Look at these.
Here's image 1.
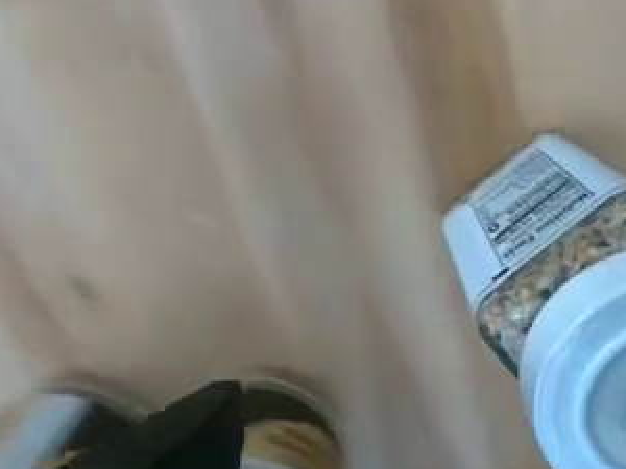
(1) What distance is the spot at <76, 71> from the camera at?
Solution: 0.198 m
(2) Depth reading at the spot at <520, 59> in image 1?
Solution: 0.188 m
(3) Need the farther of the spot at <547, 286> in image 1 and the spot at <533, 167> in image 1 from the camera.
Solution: The spot at <533, 167> in image 1
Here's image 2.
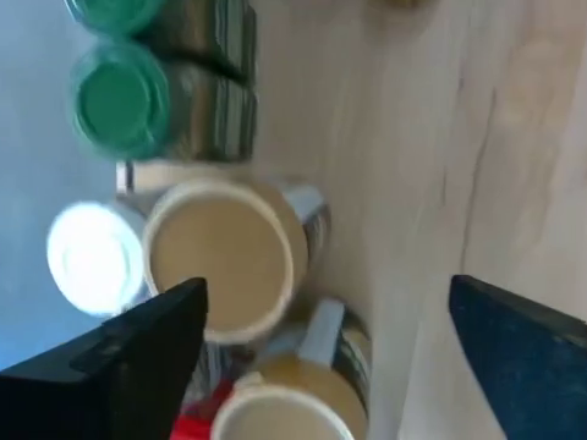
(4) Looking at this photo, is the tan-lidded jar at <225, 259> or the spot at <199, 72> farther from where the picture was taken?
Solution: The spot at <199, 72>
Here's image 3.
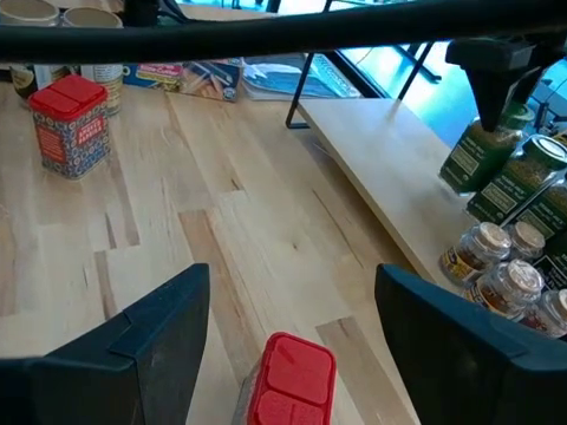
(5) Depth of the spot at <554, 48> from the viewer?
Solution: 0.382 m
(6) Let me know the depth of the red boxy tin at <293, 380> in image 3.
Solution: 0.231 m
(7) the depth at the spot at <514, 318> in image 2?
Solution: 0.082 m
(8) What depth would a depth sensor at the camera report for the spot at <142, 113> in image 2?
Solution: 0.137 m
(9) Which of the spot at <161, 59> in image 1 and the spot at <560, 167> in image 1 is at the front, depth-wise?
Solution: The spot at <560, 167> in image 1
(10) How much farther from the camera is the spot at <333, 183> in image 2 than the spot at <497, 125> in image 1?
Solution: 0.038 m
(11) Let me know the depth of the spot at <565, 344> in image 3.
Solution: 0.065 m
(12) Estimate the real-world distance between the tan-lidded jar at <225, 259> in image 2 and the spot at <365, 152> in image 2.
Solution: 0.121 m
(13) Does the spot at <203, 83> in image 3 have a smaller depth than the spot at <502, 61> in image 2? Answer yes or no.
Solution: No
